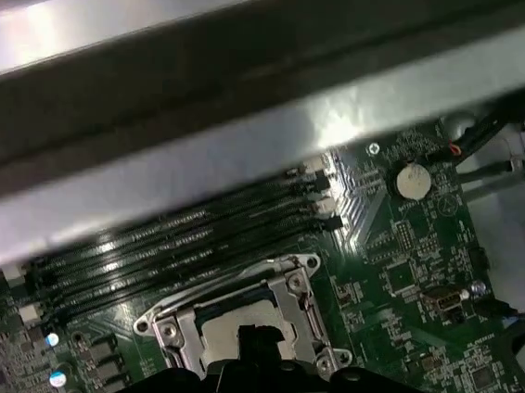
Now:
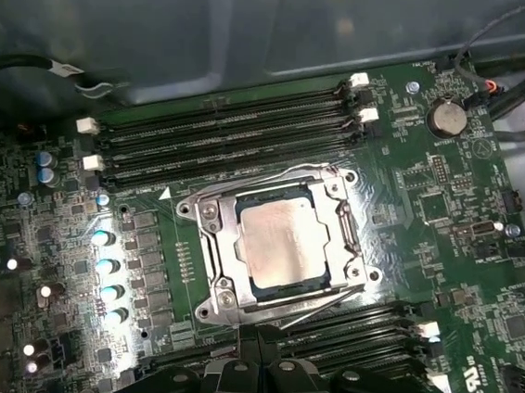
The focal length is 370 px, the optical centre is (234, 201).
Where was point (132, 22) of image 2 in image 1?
hidden
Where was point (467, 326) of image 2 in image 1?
[436, 386]
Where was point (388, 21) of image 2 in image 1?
hidden
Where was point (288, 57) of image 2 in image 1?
hidden
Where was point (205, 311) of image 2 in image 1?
out of view
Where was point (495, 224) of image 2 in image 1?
[461, 294]
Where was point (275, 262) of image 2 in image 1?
hidden
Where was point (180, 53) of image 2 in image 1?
hidden
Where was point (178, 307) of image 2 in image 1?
out of view
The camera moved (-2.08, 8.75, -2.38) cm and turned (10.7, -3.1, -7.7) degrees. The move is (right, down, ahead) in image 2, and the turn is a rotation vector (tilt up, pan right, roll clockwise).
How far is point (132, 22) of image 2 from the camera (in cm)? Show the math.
Same point in image 1: hidden, so can't triangulate
Estimated depth ≈ 14.7 cm
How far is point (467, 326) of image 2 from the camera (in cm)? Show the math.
Same point in image 1: (436, 386)
Lens distortion: small
Without the rotation = (436, 386) rotated by (-10.7, 3.1, 7.7) degrees = (456, 524)
Disparity in y = 524 − 326 = 198 px
Pixels from centre = 524 − 201 = 323 px
Depth = (focal length × move down − pixels from centre × move ahead) ÷ disparity = (370 × 8.75 − 323 × (-2.38)) ÷ 198 = (3237.5 − (-768.74)) ÷ 198 = 4006.24 ÷ 198 = 20.2 cm
